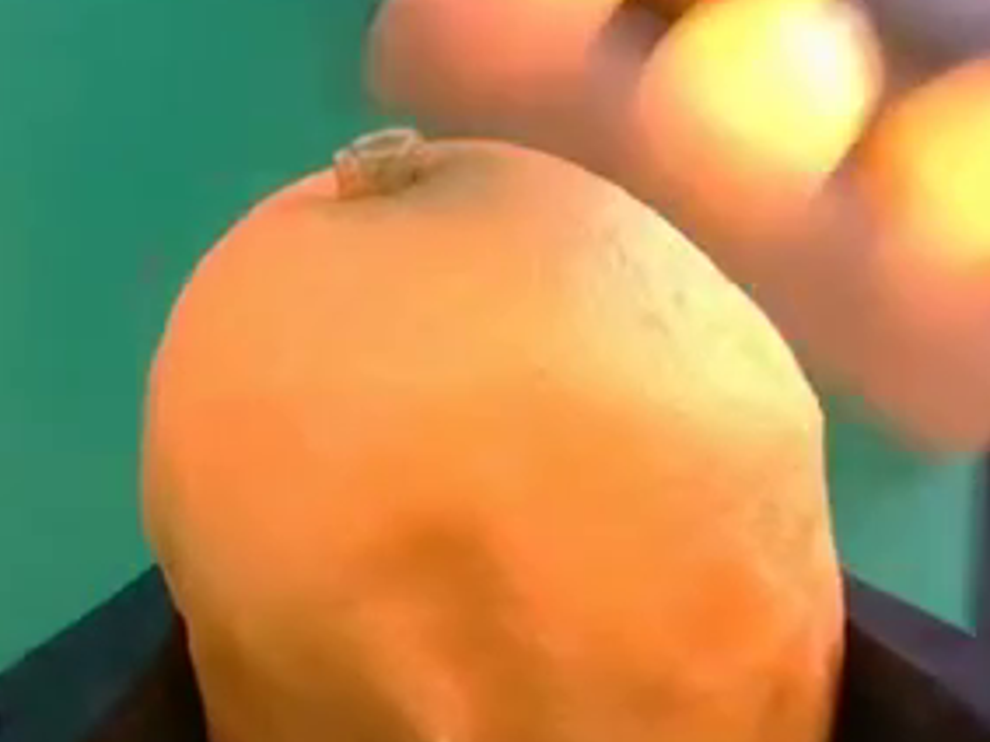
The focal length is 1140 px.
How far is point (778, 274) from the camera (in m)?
0.330
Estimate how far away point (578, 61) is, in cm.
29.1
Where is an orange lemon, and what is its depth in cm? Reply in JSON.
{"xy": [488, 568], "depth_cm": 7.3}
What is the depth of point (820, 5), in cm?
31.5
